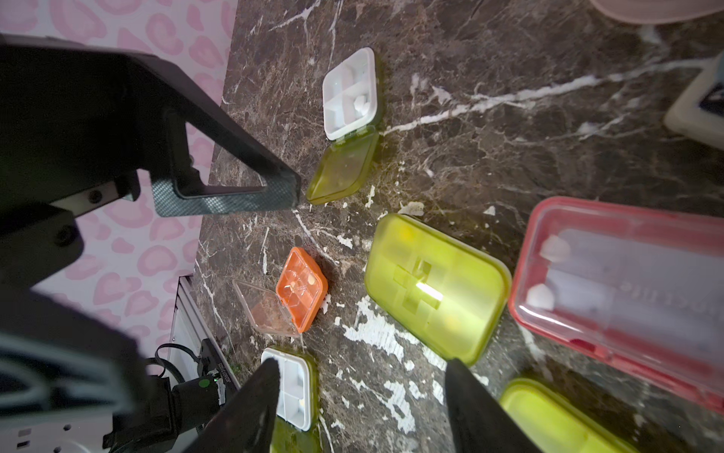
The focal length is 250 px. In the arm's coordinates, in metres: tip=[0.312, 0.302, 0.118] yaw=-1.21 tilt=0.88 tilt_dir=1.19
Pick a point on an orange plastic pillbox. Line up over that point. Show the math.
Orange plastic pillbox: at (302, 282)
Where the gripper would land: (452, 324)
Gap right in the image ≈ -0.171 m
Gap up in the image ≈ 0.010 m
Image right, in the arm's axes = (cos(yaw), sin(yaw)) = (cos(-1.21), sin(-1.21)) = (0.353, -0.936)
Image up, in the arm's axes = (-sin(yaw), cos(yaw)) = (0.936, 0.353)
Move = gap right × image right + gap up × image up = -0.171 × (0.353, -0.936) + 0.010 × (0.936, 0.353) = (-0.051, 0.164) m
New position = tip + move = (0.312, 0.302) + (-0.051, 0.164) = (0.261, 0.466) m
Length of the move = √((-0.051)² + 0.164²) = 0.172 m
Lined up to begin with (within 0.02 m)? 0.172 ≥ 0.02, so no
